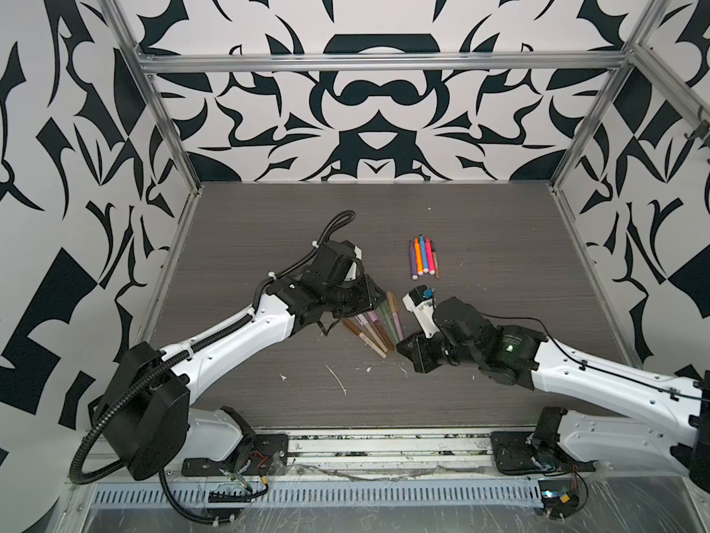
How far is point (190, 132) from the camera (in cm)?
113.4
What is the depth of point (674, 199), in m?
0.815
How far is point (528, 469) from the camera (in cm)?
73.2
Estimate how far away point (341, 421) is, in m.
0.798
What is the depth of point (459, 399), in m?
0.821
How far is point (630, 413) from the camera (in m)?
0.476
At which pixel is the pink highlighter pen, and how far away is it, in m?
(431, 270), 1.018 m
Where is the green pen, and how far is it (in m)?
(439, 248), 1.072 m
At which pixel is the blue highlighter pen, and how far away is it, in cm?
(425, 267), 101.9 cm
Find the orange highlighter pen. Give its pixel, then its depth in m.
(418, 262), 1.029 m
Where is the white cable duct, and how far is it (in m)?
(464, 493), 0.713 m
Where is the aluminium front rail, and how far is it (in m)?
(310, 454), 0.764 m
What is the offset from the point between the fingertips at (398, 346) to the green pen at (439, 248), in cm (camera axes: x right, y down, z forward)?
14.3, -17.8, 29.7
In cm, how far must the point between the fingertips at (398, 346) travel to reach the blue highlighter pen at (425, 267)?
29.4
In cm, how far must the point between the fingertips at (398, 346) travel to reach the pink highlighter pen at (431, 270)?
29.5
